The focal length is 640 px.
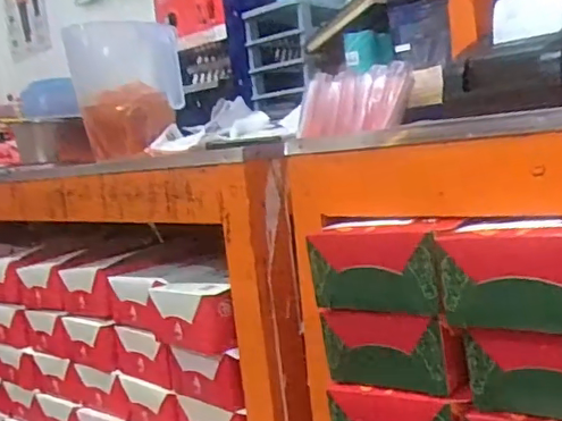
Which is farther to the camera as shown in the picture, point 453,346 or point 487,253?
point 453,346

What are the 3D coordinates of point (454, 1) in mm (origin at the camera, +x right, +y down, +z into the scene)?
(205, -246, 748)

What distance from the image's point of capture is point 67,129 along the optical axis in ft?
4.218

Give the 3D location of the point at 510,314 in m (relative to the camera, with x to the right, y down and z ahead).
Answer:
(0.145, 0.066, 0.398)

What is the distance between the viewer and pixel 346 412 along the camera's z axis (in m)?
0.508

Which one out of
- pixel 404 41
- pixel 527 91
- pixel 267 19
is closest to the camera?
pixel 527 91

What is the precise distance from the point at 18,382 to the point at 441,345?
0.806 meters

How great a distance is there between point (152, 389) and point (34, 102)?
61.91 inches

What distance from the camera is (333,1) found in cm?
118.0

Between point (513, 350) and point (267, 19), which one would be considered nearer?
point (513, 350)

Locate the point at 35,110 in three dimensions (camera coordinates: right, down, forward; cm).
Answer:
(-78.6, -32.0, 206.6)

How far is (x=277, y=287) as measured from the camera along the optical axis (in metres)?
0.623

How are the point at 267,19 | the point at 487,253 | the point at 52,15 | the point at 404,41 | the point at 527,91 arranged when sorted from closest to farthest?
the point at 487,253
the point at 527,91
the point at 404,41
the point at 267,19
the point at 52,15

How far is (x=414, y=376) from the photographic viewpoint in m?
0.465

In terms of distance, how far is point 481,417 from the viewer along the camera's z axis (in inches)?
17.04

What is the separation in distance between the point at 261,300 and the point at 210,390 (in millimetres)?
134

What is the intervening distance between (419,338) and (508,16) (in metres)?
0.405

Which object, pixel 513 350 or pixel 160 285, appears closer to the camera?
pixel 513 350

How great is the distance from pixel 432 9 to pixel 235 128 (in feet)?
1.036

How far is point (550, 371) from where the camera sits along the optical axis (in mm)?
397

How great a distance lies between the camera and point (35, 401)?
1.003 meters

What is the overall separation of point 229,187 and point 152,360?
0.267m

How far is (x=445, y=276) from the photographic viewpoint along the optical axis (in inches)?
16.58
